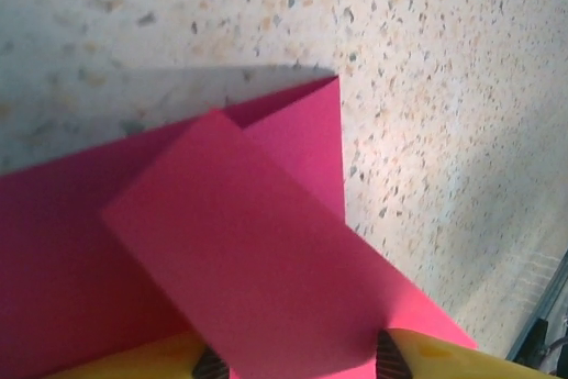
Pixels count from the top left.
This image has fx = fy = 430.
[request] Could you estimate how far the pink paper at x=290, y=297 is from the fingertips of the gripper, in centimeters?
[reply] 1.7 cm
